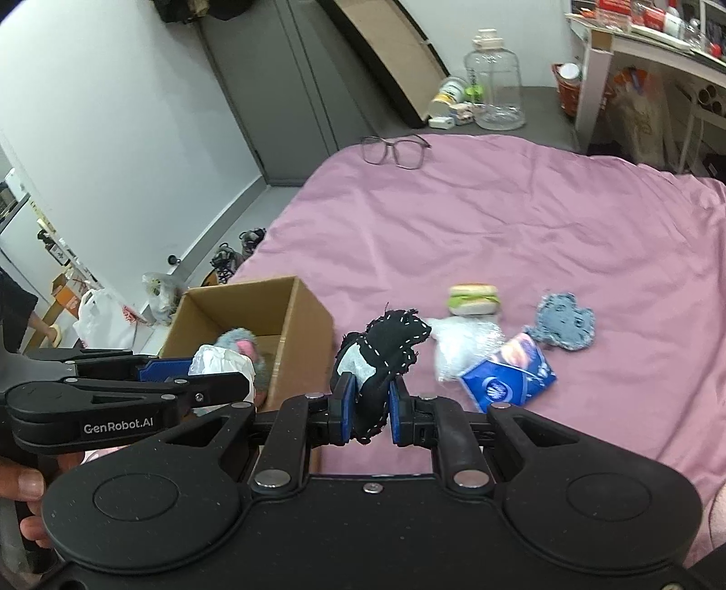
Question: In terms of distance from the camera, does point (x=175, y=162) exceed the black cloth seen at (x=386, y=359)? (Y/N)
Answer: Y

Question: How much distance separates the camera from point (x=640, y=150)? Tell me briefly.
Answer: It's about 0.609 metres away.

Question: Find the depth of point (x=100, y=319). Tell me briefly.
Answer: It's roughly 1.033 metres from the lens.

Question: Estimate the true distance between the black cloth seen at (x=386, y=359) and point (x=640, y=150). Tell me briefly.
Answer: Estimated: 0.928 metres.

